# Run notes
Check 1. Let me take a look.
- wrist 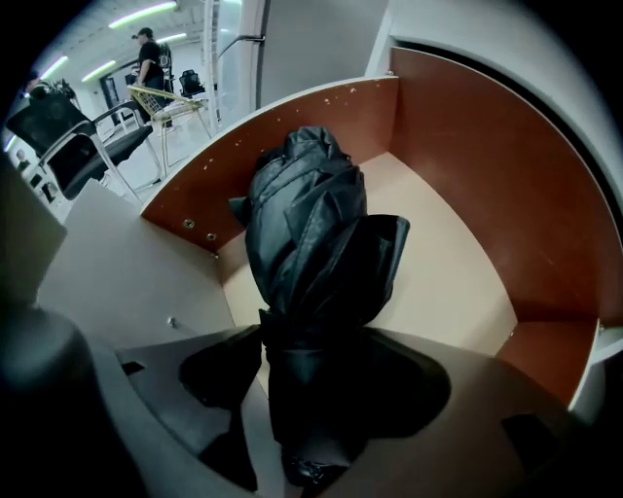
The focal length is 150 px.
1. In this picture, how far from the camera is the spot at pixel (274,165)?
Roughly 10.2 cm from the viewpoint.
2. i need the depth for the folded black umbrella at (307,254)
Around 7.5 cm.
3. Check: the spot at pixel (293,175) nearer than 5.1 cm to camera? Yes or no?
no
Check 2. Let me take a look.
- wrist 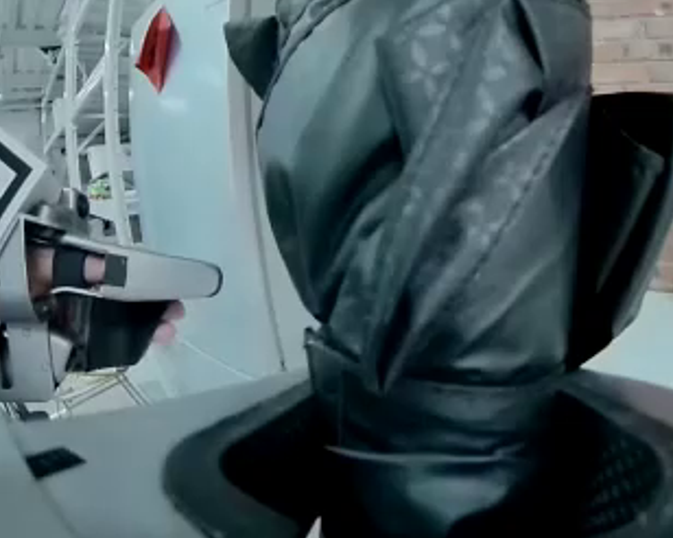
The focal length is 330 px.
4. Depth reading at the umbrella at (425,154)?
Maybe 6.1 cm.
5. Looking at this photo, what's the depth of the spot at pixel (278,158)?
About 8.6 cm from the camera.
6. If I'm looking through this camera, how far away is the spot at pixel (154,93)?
The depth is 68.7 cm.
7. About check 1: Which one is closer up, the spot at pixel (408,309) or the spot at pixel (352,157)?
Going with the spot at pixel (408,309).
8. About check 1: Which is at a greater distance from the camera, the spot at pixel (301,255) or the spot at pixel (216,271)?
I'd go with the spot at pixel (216,271).
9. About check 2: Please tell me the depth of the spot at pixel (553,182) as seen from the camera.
Roughly 5.9 cm.
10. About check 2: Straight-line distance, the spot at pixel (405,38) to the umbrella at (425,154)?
About 2.5 cm apart.
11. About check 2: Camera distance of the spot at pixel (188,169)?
65.6 cm.
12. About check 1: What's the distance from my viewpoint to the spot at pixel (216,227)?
Somewhere near 13.8 cm.
